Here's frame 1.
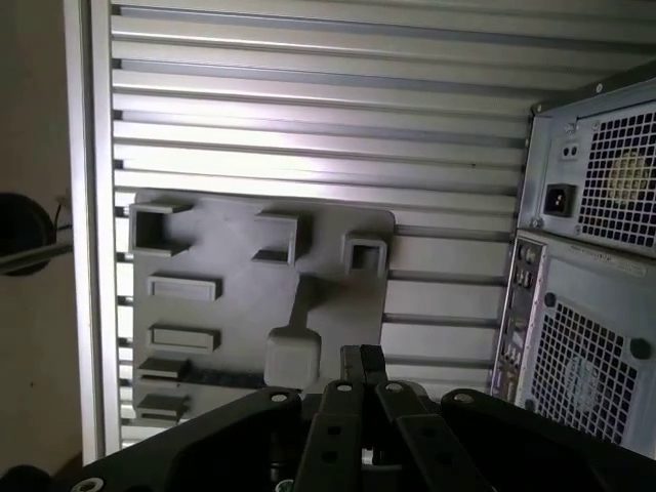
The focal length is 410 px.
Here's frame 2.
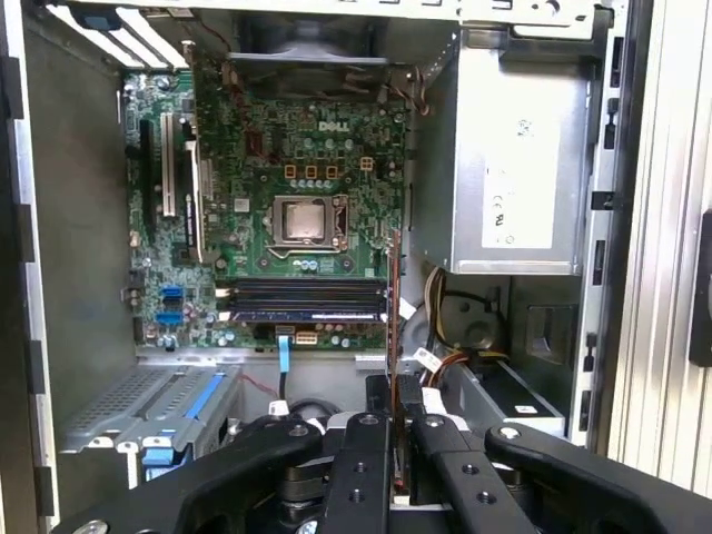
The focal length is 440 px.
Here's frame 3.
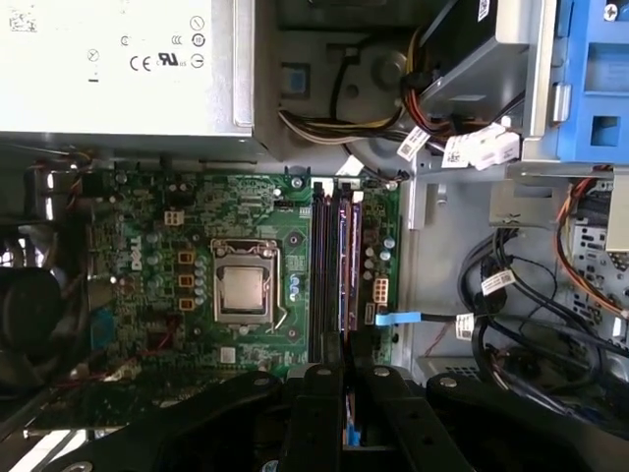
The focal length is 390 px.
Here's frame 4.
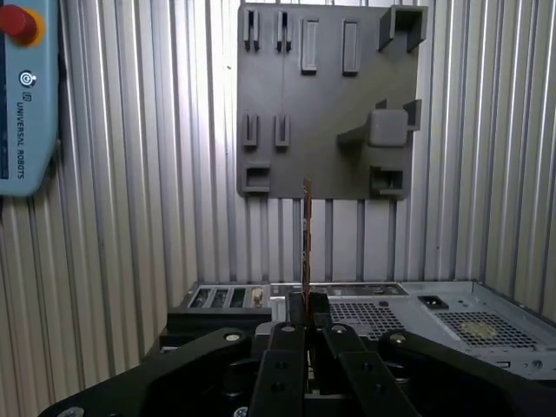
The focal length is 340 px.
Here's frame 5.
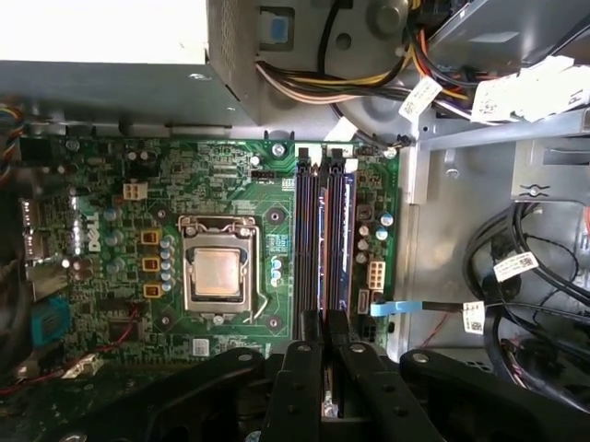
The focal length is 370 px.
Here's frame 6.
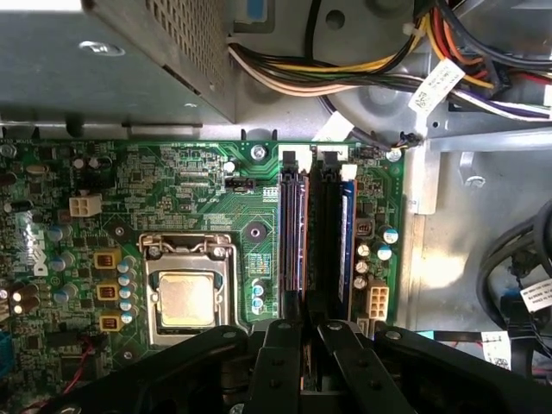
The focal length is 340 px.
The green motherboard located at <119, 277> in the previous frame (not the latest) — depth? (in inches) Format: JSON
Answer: {"answer_in": 10}
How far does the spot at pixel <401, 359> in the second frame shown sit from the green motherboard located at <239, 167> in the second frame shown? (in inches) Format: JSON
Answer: {"answer_in": 9}
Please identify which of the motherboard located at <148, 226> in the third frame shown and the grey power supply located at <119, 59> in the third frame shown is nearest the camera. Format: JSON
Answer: {"answer": "grey power supply"}
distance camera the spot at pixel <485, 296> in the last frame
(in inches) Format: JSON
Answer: {"answer_in": 8}
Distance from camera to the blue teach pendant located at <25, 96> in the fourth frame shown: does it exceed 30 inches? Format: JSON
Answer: {"answer": false}
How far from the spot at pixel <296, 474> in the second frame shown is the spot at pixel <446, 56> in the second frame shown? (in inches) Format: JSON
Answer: {"answer_in": 10}
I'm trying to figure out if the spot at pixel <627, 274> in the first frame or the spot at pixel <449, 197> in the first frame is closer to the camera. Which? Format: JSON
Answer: {"answer": "spot at pixel <627, 274> in the first frame"}
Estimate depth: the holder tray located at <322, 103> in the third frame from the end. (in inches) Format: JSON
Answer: {"answer_in": 16}
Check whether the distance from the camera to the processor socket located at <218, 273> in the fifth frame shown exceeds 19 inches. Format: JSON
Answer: {"answer": false}
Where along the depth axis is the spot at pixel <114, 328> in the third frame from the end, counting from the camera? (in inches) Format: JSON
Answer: {"answer_in": 17}
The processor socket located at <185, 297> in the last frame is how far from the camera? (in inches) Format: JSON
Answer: {"answer_in": 7}
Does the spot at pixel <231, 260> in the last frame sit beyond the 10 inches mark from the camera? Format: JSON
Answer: {"answer": false}
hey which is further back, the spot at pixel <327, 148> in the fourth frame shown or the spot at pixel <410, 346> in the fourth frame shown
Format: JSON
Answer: {"answer": "spot at pixel <327, 148> in the fourth frame shown"}
